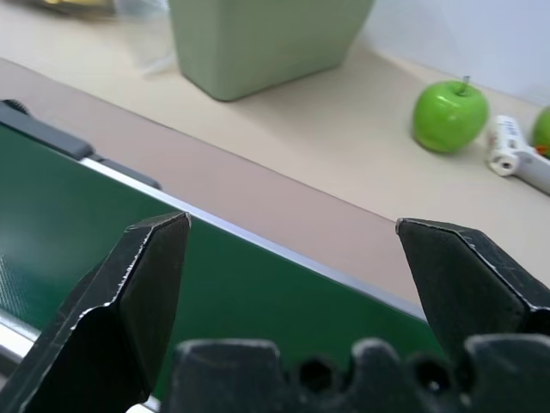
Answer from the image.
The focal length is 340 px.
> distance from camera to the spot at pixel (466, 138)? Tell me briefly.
33.3 cm, roughly.
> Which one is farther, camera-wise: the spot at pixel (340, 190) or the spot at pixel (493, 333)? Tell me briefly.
the spot at pixel (340, 190)
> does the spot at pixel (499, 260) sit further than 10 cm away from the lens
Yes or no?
No.
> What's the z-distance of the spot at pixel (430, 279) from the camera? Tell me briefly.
That's 8.5 cm.
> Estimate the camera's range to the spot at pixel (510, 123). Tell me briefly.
Depth: 36.3 cm.
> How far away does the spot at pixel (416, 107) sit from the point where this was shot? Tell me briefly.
Estimated at 33.9 cm.
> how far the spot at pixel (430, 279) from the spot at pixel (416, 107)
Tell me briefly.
It's about 30.0 cm.
